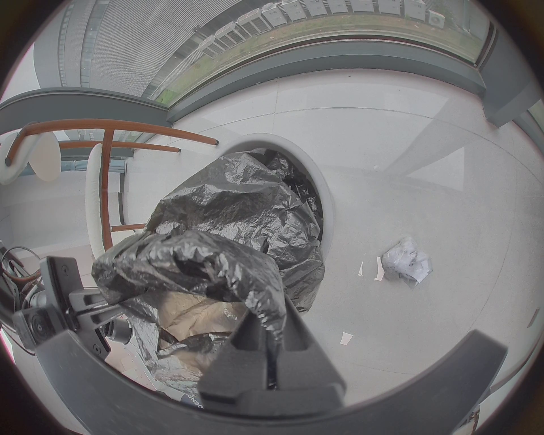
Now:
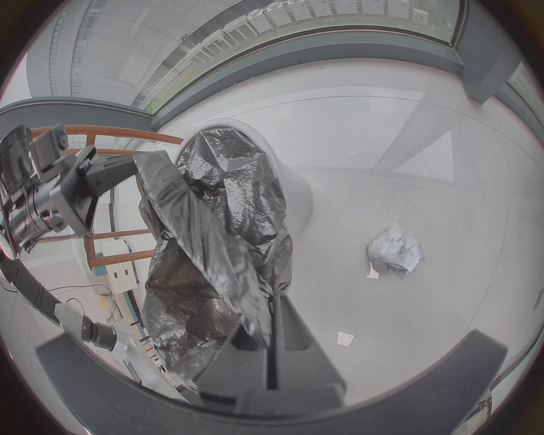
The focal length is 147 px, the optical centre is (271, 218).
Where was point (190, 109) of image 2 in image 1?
[209, 105]
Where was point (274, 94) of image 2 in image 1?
[301, 99]
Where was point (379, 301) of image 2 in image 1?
[386, 306]
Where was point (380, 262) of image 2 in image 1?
[393, 271]
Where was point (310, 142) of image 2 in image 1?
[336, 152]
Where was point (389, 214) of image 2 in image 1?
[404, 227]
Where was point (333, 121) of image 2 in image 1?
[359, 132]
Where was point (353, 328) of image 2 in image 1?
[358, 330]
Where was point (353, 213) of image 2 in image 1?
[371, 224]
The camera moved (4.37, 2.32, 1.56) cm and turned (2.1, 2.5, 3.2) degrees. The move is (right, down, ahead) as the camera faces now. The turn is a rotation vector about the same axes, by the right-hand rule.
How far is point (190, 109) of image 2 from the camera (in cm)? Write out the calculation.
In image 1: (209, 105)
Lens distortion: too large to triangulate
Depth ~ 54.3 cm
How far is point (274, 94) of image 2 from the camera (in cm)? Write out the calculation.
In image 1: (301, 99)
Lens distortion: too large to triangulate
Depth ~ 35.6 cm
